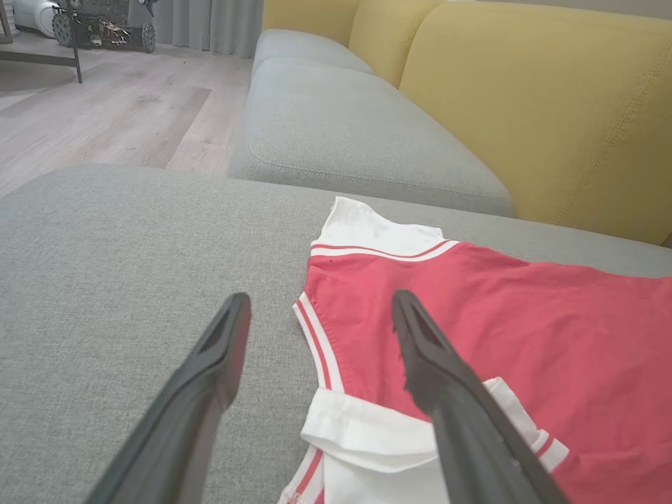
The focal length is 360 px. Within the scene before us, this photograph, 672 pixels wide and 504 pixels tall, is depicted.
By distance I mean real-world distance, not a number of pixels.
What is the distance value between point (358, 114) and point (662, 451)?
789 mm

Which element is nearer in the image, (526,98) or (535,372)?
(535,372)

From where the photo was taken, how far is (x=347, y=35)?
8.412 ft

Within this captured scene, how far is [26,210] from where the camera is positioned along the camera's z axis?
323 millimetres

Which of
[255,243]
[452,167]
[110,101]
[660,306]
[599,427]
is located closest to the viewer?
[599,427]

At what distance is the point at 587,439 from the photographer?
0.731 feet

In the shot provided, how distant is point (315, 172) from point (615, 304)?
0.45 m

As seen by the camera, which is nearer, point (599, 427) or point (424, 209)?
point (599, 427)

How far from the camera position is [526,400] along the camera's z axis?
0.24 metres

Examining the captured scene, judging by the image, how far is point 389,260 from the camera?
12.75 inches

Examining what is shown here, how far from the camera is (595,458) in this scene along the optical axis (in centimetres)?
20.1

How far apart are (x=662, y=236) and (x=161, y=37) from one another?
3758 mm

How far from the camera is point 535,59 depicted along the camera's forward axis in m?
0.80

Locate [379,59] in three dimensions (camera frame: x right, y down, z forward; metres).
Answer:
(0.213, -0.952, 1.826)

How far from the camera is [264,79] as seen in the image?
3.544 ft

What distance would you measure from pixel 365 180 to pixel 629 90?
0.45m

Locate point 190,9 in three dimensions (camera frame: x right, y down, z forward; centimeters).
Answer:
(-125.4, -209.1, 307.9)

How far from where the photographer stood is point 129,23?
104.37 inches

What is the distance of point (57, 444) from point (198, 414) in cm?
16.4

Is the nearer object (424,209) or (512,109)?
(424,209)

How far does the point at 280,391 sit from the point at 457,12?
4.513ft

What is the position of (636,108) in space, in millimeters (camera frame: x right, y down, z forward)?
(486, -233, 594)

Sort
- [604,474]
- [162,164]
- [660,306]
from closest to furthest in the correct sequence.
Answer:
[604,474] < [660,306] < [162,164]
